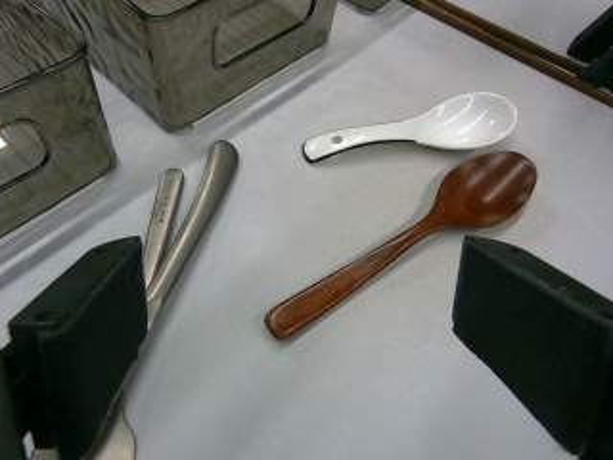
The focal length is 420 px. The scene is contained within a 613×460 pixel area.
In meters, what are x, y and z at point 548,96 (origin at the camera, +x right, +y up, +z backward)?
(0.177, 0.098, -0.321)

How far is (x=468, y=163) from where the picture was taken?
0.825 ft

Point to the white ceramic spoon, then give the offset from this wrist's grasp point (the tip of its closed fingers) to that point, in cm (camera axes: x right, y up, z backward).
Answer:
[428, 125], offset (7.7, 7.3, -15.4)

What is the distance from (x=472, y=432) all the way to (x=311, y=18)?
25.2 cm

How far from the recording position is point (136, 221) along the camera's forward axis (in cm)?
21.5

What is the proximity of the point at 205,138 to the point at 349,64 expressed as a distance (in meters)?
0.13

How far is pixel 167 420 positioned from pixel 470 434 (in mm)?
133

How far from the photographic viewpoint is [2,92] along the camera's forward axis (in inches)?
5.82

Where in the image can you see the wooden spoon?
[408, 240]

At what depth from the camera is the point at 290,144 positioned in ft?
0.85

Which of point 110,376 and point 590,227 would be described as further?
point 590,227

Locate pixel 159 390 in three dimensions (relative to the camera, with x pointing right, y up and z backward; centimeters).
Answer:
(-6.4, -7.0, -17.6)

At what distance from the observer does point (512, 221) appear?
0.838 ft

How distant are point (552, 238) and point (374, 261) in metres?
0.11

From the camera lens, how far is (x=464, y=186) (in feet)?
0.79

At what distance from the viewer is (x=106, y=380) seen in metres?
0.08

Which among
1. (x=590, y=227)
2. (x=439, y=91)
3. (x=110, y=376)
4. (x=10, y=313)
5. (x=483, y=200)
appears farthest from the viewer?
(x=439, y=91)

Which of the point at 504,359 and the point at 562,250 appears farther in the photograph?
the point at 562,250

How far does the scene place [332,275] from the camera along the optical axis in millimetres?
213
